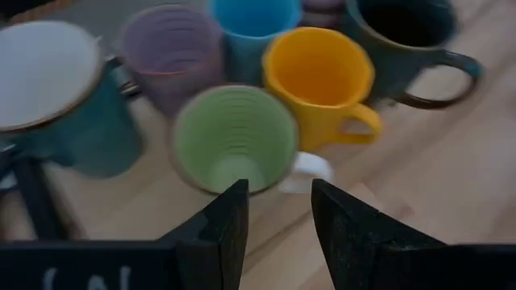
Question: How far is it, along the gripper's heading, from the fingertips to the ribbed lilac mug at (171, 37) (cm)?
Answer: About 14.7 centimetres along the axis.

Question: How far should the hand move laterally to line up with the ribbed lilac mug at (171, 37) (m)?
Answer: From here, 0.087 metres to the left.

